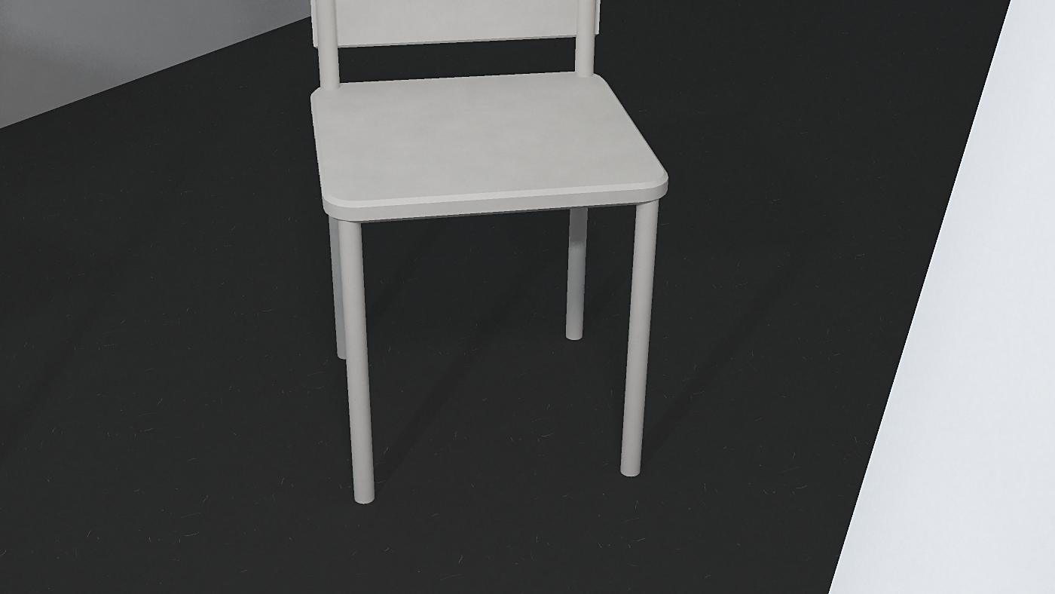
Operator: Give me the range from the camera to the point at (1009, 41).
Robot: Somewhere near 0.4 feet.
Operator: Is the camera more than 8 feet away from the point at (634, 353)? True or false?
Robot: false
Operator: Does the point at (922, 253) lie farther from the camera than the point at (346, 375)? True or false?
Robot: true
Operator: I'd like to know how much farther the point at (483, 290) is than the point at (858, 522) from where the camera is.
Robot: Approximately 7.3 feet.
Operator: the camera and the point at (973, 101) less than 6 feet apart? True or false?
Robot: false
